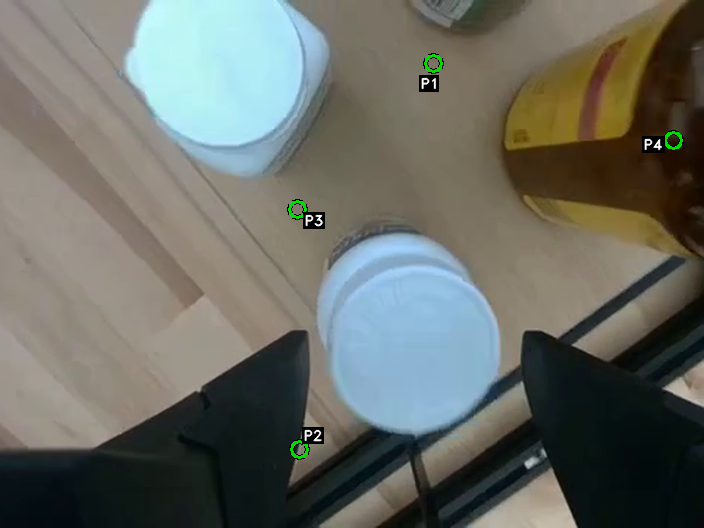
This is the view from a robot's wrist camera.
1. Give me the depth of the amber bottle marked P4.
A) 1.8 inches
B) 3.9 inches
B
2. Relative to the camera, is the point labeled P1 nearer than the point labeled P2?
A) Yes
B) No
A
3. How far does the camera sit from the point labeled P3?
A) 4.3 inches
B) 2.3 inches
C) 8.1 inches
C
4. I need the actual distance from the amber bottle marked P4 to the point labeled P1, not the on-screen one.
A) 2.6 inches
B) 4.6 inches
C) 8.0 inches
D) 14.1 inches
B
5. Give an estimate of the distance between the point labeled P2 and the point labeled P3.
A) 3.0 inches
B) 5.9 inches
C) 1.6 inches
B
